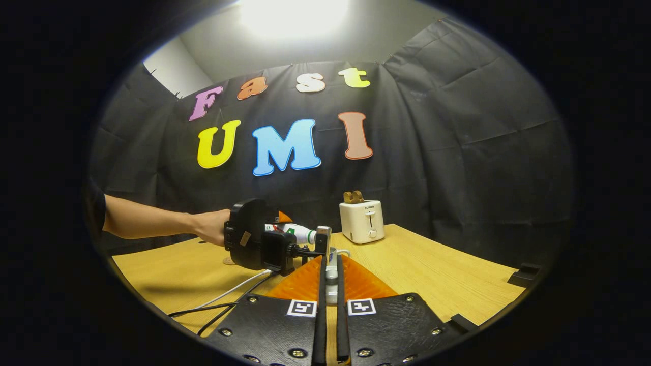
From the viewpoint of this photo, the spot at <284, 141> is 81.7 cm away.
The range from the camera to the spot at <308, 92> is 90.7 cm.
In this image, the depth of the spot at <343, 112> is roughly 86.7 cm.
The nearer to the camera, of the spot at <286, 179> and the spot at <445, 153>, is the spot at <445, 153>.
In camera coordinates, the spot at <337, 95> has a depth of 89.7 cm.
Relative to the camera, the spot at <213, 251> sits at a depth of 53.0 cm.
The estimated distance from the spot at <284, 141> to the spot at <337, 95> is 50.1 cm.
